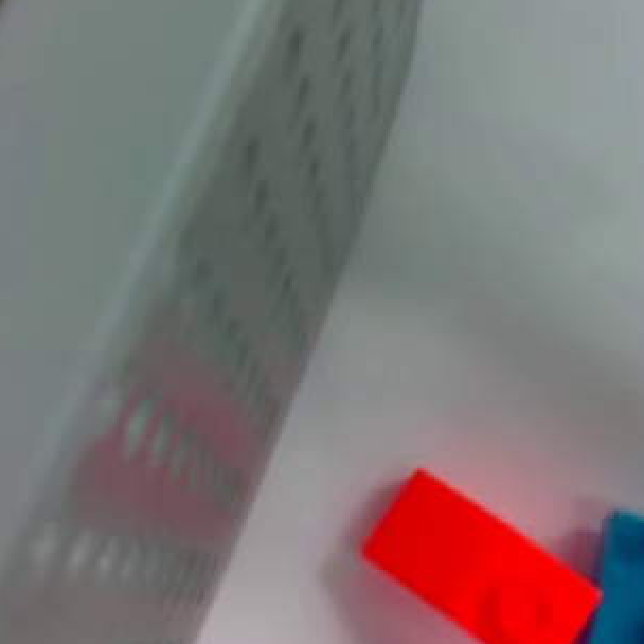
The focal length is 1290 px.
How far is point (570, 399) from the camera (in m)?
0.206
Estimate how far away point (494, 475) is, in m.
0.203
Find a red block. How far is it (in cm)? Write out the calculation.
Location: (439, 543)
Opposite edges: (390, 511), (574, 640)
Size in pixels = √((574 - 390)² + (640 - 511)²) = 225 px
True size ≈ 3.2 cm
Distance from the camera = focal length · true size / size in pixels = 1290 · 3.2 / 225 = 18.3 cm
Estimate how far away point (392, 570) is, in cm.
19.0
